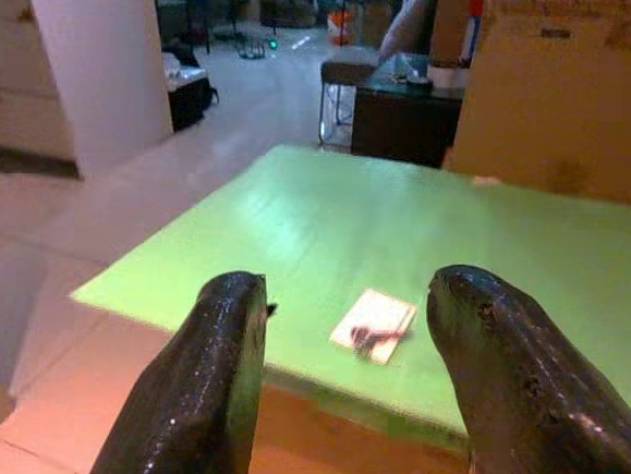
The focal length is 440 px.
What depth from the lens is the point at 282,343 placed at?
35.8 centimetres

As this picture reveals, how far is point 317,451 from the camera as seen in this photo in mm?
447

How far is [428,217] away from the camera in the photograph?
55.7cm

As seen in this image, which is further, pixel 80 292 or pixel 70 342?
pixel 70 342

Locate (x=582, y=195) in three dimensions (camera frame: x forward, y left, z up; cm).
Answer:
(62.7, -38.1, 5.9)

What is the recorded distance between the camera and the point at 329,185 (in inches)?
24.52

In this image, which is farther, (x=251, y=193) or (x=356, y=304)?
(x=251, y=193)

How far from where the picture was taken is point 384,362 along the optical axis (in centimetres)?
34.5

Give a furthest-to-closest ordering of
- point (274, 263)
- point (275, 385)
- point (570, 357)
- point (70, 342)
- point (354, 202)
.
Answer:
point (70, 342) → point (354, 202) → point (274, 263) → point (275, 385) → point (570, 357)

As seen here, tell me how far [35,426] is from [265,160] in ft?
2.317

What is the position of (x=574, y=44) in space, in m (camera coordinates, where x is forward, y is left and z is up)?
(0.547, -0.323, 0.240)

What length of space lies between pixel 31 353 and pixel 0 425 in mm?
182

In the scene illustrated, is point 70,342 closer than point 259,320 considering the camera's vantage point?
No

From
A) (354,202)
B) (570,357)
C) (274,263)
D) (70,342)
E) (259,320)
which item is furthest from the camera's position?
(70,342)

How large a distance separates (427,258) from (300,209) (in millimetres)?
173

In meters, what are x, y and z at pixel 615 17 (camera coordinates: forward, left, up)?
(0.522, -0.355, 0.259)

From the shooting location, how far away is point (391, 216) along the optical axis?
1.821 ft

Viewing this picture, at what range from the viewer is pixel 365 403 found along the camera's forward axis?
1.055ft

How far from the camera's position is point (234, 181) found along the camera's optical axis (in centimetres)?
63.1

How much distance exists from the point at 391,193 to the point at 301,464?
354 mm

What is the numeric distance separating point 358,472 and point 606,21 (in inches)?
23.09

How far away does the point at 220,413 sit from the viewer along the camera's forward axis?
0.061m

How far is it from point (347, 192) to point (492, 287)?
1.740 ft
